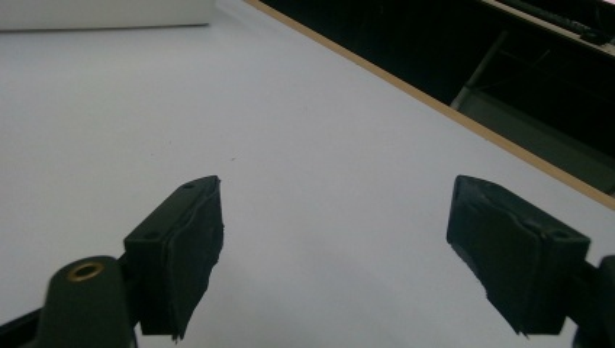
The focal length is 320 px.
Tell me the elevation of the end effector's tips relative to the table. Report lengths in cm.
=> 7.9 centimetres
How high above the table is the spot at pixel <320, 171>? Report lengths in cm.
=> 0.0 centimetres
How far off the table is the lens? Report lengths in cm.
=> 15.3 centimetres
